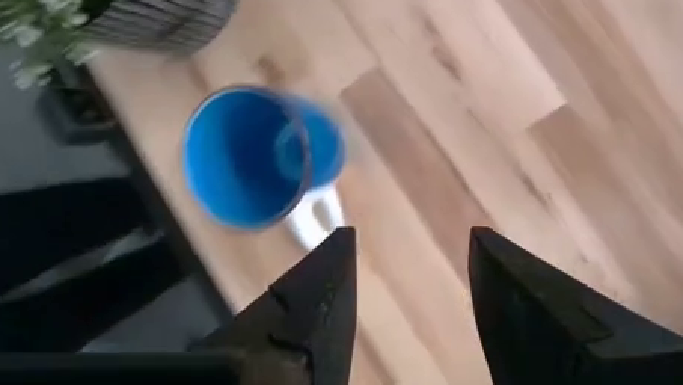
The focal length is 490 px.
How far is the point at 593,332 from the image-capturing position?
0.06m

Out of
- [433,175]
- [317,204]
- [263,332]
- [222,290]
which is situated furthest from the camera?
[222,290]

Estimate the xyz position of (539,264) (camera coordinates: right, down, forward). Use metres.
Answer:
(0.035, 0.013, 0.085)

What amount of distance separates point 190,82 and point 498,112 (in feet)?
0.84

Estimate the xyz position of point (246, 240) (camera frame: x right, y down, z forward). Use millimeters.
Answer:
(-79, 40, 420)

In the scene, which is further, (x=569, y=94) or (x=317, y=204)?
(x=317, y=204)

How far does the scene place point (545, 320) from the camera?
0.07 meters

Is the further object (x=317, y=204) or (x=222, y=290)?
(x=222, y=290)

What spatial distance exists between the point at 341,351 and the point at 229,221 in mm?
232

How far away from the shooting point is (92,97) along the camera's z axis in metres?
0.43

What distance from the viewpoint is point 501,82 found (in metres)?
0.34

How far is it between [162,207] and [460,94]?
27.8 centimetres

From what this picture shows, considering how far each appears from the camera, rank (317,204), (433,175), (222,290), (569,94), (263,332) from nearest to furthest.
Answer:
(263,332) → (569,94) → (433,175) → (317,204) → (222,290)

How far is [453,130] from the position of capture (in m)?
0.35

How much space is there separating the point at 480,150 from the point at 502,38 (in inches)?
3.14

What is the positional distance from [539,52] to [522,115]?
1.75 inches

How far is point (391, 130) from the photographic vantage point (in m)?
0.37

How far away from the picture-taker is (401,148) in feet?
1.20

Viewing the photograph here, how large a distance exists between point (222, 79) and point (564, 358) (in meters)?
0.39

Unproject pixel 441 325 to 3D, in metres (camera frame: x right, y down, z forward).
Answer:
(0.076, 0.100, 0.372)

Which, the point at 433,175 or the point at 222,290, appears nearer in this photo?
the point at 433,175

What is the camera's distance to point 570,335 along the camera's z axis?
0.206 ft

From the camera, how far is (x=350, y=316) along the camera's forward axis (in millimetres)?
88
